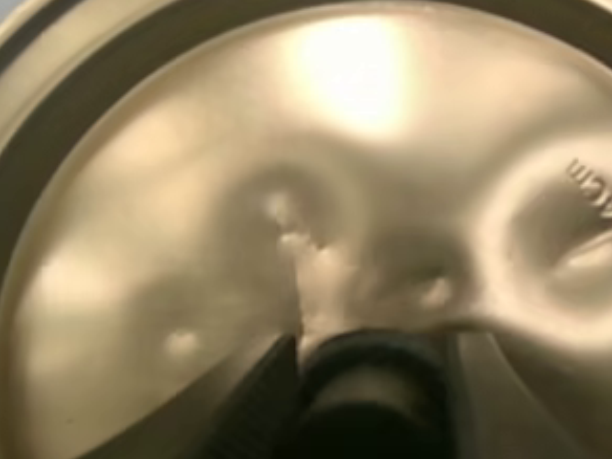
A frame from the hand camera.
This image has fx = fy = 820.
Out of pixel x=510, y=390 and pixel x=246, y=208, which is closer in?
pixel x=510, y=390
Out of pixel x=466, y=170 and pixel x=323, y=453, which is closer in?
pixel x=323, y=453
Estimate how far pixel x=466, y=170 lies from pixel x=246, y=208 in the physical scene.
4 centimeters
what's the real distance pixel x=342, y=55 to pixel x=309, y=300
4 centimeters
